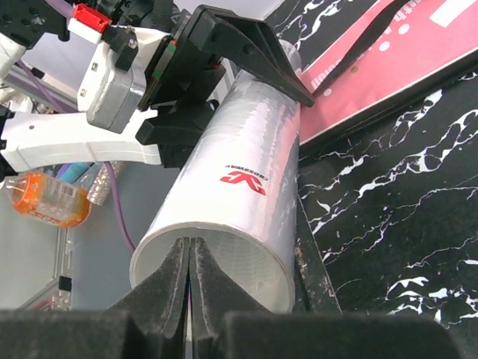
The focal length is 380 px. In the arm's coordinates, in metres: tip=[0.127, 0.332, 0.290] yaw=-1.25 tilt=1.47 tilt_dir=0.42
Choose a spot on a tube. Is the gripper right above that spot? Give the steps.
Tube: at (247, 201)
Where the gripper would land: (189, 246)
Offset right in the image ~ 0.021 m
Offset up in the image ~ 0.017 m
Image right, in the arm's axes = (cos(yaw), sin(yaw)) = (cos(-1.25), sin(-1.25)) = (0.315, -0.949)
Image up, in the arm's axes = (-sin(yaw), cos(yaw)) = (0.949, 0.315)
Move = offset right * image right + offset up * image up = 0.021 * (0.315, -0.949) + 0.017 * (0.949, 0.315) = (0.023, -0.015) m
Target = tip + move = (0.127, 0.332) + (0.023, -0.015) = (0.150, 0.317) m
Length of the move = sqrt(0.023**2 + (-0.015)**2) = 0.027 m
Lined up (within 0.02 m)? 0.027 >= 0.02, so no
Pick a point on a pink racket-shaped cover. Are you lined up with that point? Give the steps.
Pink racket-shaped cover: at (418, 33)
Where the gripper would land: (189, 246)
Offset right in the image ~ 0.094 m
Offset up in the image ~ 0.299 m
Image right, in the arm's axes = (cos(yaw), sin(yaw)) = (cos(-1.25), sin(-1.25)) = (0.315, -0.949)
Image up, in the arm's axes = (-sin(yaw), cos(yaw)) = (0.949, 0.315)
Move = offset right * image right + offset up * image up = 0.094 * (0.315, -0.949) + 0.299 * (0.949, 0.315) = (0.313, 0.005) m
Target = tip + move = (0.127, 0.332) + (0.313, 0.005) = (0.440, 0.337) m
Length of the move = sqrt(0.313**2 + 0.005**2) = 0.313 m
Lined up (within 0.02 m)? 0.313 >= 0.02, so no
